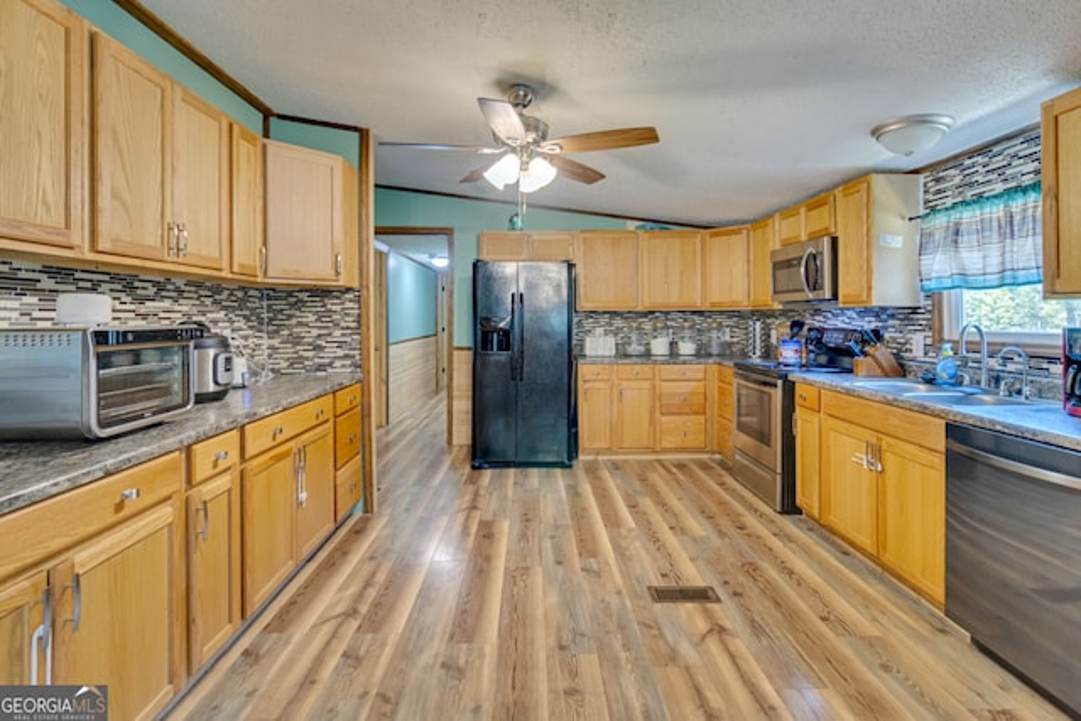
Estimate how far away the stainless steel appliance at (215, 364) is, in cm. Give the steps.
Edge pixels: (211, 333), (214, 400)
True span ≈ 28.8 cm
Span in the image = √((214 - 211)² + (400 - 333)²) = 67 px
Focal length ≈ 550 px
Depth = focal length × true span / span in the image = 550 × 28.8 / 67 = 236.4 cm
